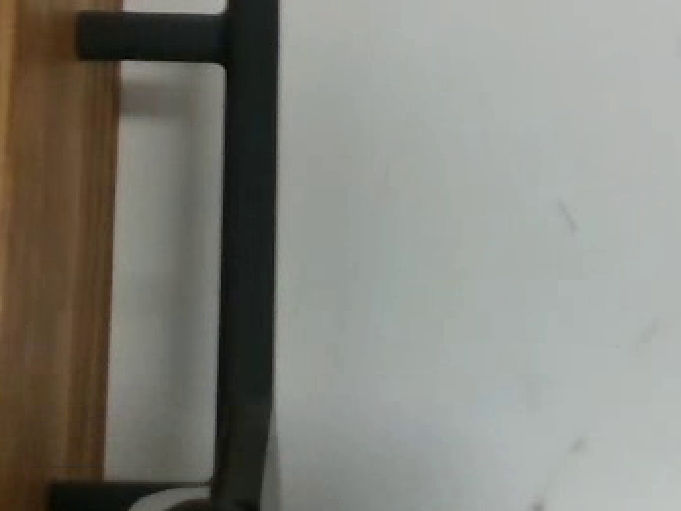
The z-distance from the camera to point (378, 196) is 380 millimetres.
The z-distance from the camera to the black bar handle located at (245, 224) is 304 millimetres.
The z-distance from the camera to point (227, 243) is 303 millimetres.
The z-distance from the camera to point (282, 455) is 360 millimetres.
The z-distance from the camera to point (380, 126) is 386 millimetres.
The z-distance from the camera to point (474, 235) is 376 millimetres.
